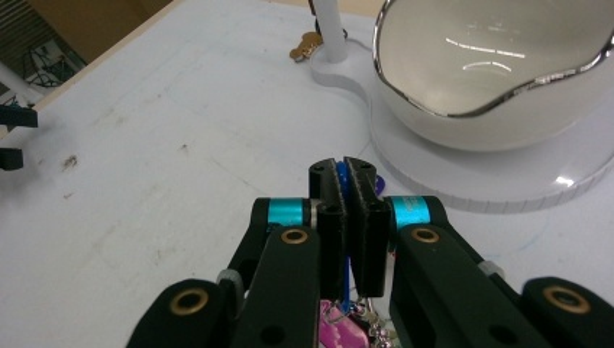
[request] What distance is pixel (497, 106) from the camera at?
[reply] Pixel (497, 106) sits about 14.8 cm away.
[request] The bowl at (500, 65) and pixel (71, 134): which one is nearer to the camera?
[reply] That would be the bowl at (500, 65).
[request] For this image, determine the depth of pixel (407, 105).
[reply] 18.0 cm, roughly.
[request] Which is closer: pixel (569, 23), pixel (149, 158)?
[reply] It's pixel (569, 23).
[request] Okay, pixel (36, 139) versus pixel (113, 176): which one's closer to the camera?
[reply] That would be pixel (113, 176).
